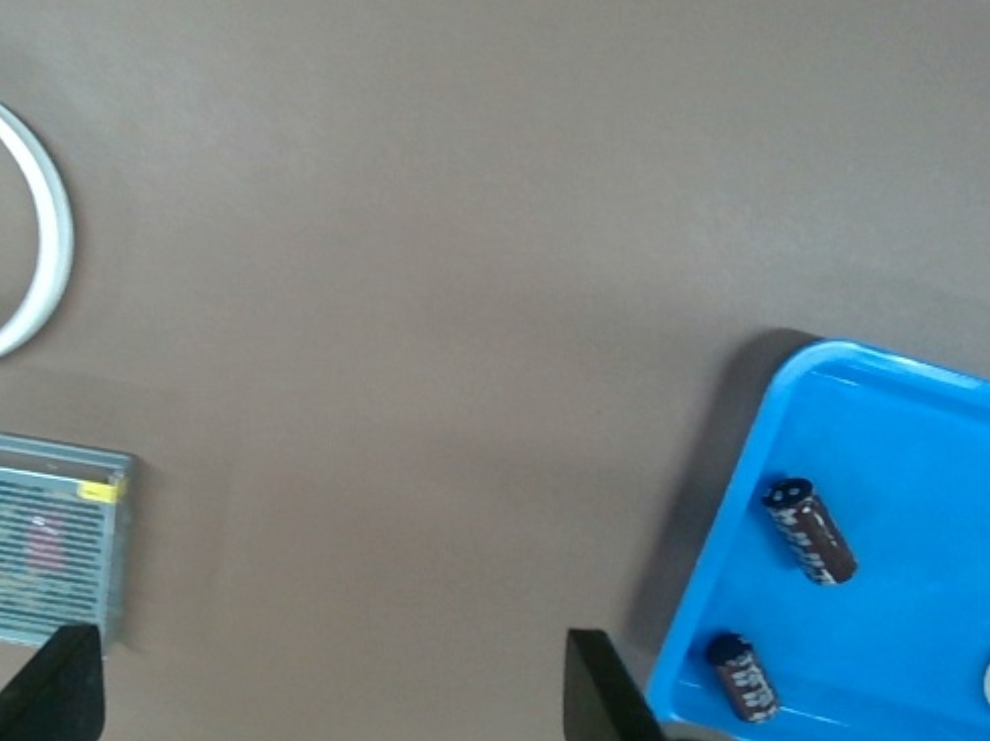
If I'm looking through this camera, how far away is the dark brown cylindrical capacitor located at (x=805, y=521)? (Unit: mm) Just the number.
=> 449
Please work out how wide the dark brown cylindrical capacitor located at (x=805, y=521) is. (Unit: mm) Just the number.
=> 28
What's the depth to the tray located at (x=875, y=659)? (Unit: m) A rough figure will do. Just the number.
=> 0.50
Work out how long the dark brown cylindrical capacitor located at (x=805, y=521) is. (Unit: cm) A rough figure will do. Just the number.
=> 7
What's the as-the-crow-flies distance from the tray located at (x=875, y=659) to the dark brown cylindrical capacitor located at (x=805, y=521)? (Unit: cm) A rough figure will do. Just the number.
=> 14
